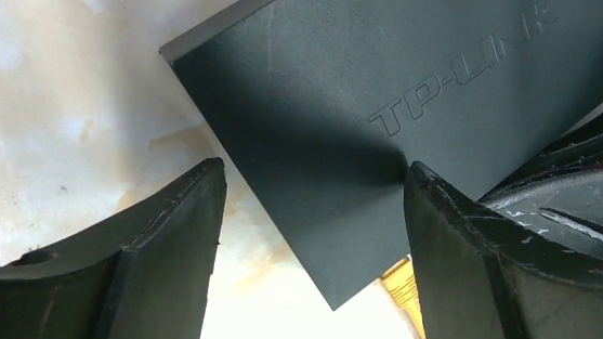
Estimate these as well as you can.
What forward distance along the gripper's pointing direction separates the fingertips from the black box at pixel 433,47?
around 2.7 centimeters
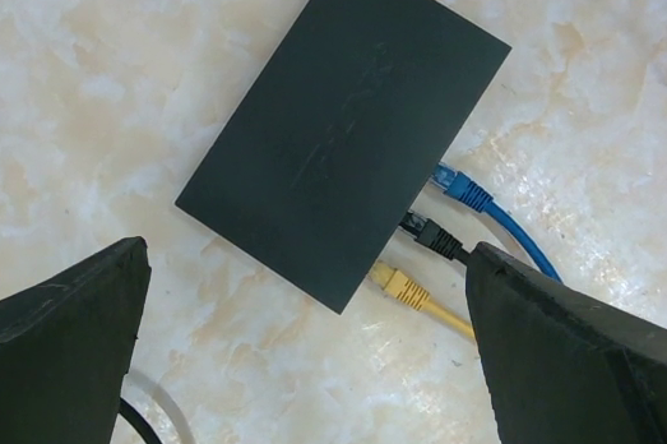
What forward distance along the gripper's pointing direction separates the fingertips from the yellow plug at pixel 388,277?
around 6.2 centimeters
